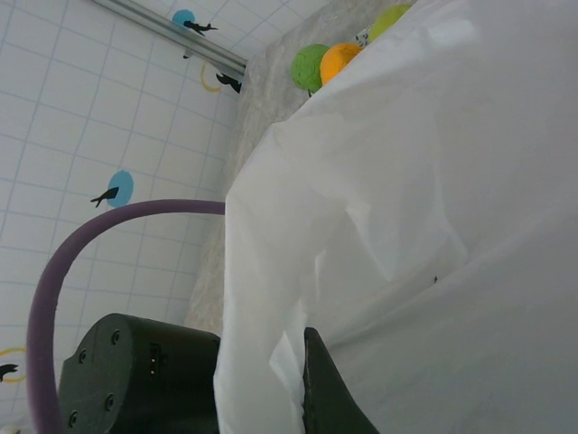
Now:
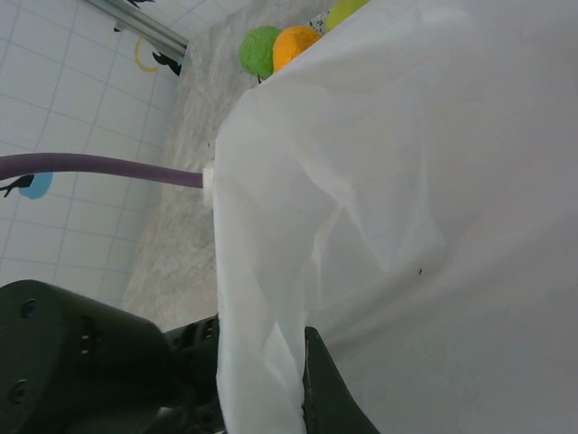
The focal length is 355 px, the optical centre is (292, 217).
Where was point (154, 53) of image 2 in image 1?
[218, 75]
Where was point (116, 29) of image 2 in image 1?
[185, 56]
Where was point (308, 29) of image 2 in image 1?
[352, 44]
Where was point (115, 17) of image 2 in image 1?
[184, 46]
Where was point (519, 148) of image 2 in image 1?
[553, 146]
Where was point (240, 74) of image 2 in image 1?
[293, 88]
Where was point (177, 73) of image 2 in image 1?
[238, 91]
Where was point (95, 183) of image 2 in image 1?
[167, 193]
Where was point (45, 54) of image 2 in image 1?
[128, 84]
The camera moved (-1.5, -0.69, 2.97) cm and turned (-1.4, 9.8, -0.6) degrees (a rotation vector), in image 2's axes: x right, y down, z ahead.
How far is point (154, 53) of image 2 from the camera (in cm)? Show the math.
Match in image 1: (218, 75)
Lens distortion: small
Without the rotation = (218, 75) rotated by (1.4, -9.8, 0.6) degrees = (152, 56)
Shift in y = 56 − 53 = 3 px, too small to triangulate
Depth ≈ 79.2 cm
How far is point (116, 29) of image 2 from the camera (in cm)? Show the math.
Match in image 1: (185, 56)
Lens distortion: small
Without the rotation = (185, 56) rotated by (1.4, -9.8, 0.6) degrees = (115, 32)
Shift in y = 32 − 29 = 3 px, too small to triangulate
Depth ≈ 73.2 cm
